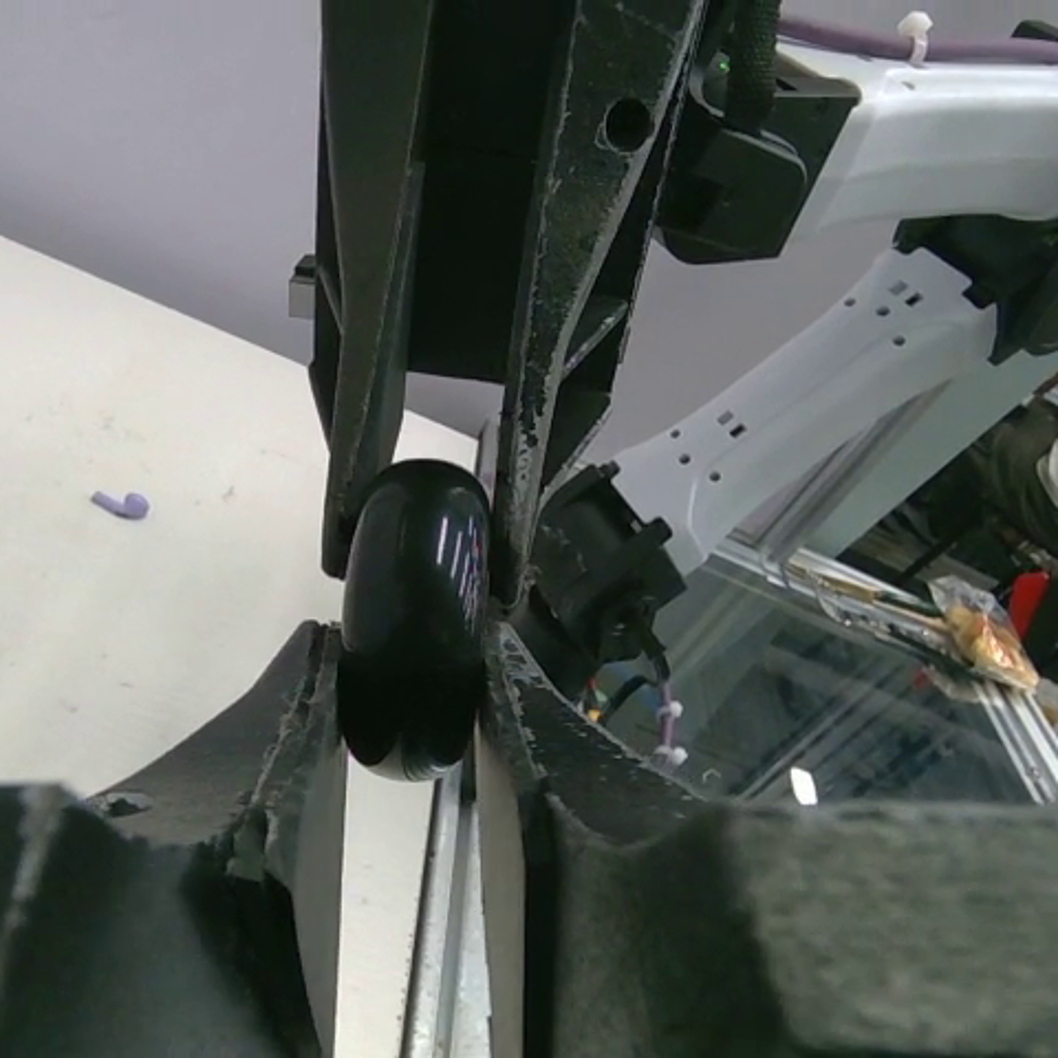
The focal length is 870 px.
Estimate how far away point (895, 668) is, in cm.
80.2
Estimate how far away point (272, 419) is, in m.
0.657
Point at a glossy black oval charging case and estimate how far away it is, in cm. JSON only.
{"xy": [413, 629], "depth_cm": 11.4}
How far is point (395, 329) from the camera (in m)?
0.141
